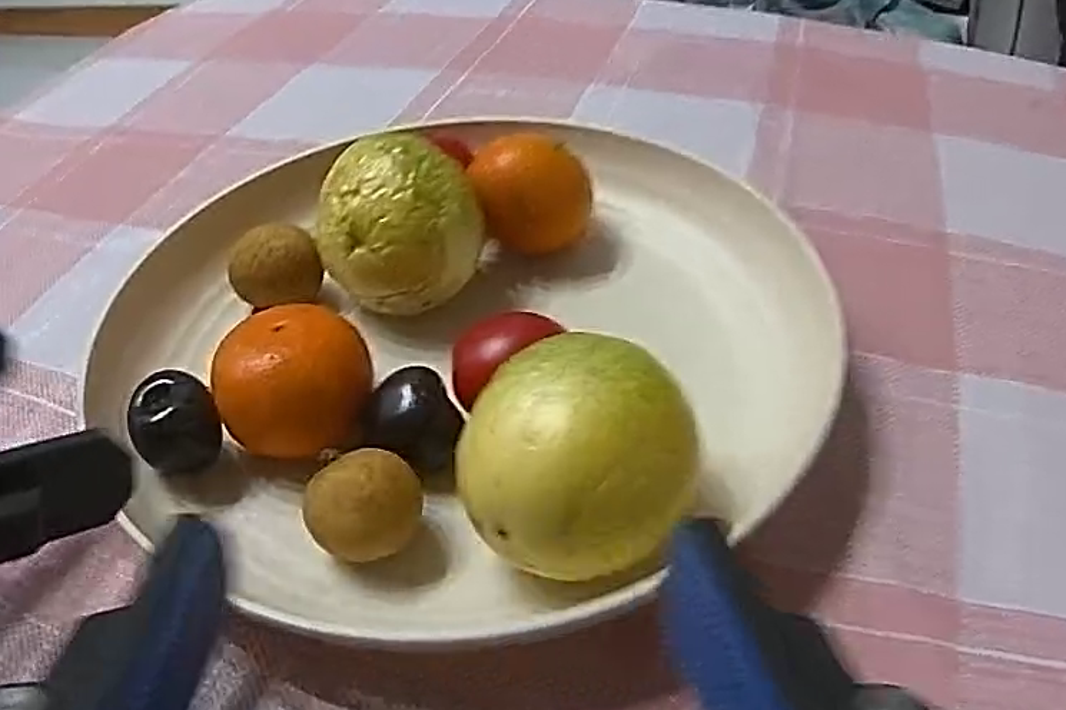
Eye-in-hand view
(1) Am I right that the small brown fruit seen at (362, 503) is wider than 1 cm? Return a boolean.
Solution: true
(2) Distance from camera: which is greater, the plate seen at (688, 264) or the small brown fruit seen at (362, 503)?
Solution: plate
